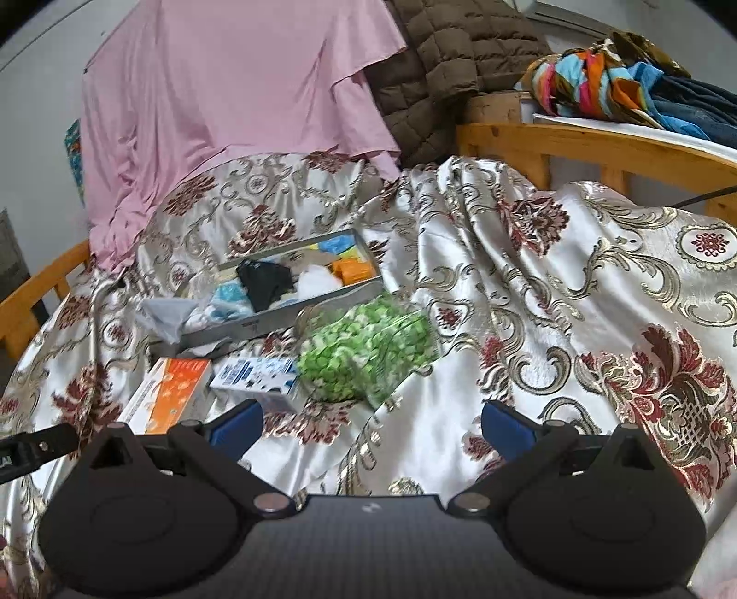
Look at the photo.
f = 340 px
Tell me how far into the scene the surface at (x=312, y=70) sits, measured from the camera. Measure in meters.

0.911m

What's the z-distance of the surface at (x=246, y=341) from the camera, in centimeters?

43.0cm

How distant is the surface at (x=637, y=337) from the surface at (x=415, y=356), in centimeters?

20.9cm

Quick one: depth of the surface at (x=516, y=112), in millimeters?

557mm

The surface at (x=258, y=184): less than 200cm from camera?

yes

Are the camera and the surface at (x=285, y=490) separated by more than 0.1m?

yes

